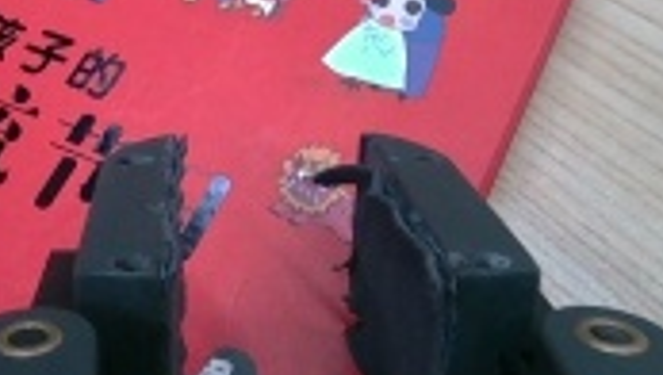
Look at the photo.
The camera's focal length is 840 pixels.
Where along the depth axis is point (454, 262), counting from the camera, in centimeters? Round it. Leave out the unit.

7

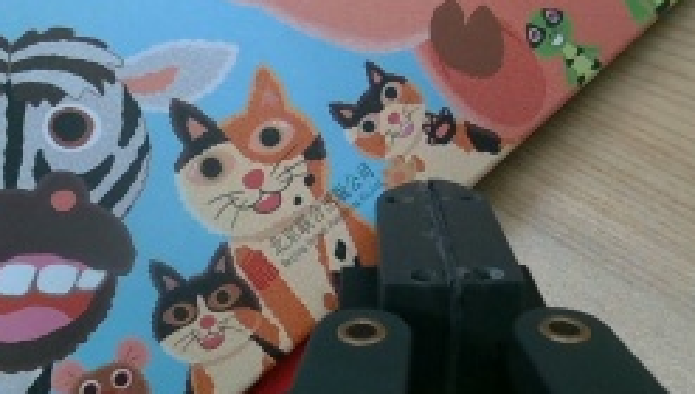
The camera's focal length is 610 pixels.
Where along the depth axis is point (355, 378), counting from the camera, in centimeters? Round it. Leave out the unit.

6

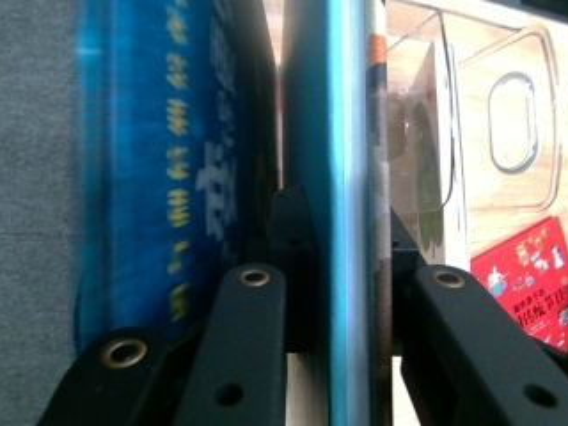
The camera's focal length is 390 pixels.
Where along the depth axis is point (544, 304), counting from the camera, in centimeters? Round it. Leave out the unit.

45

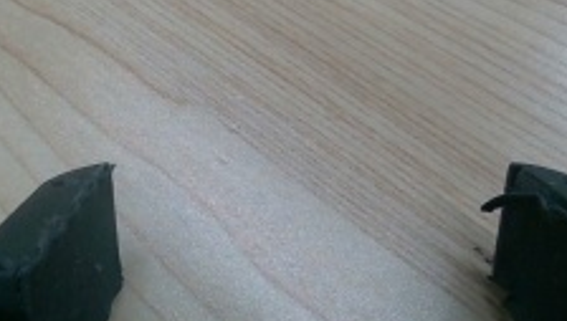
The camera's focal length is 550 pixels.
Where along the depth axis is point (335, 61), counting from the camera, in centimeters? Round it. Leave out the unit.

13

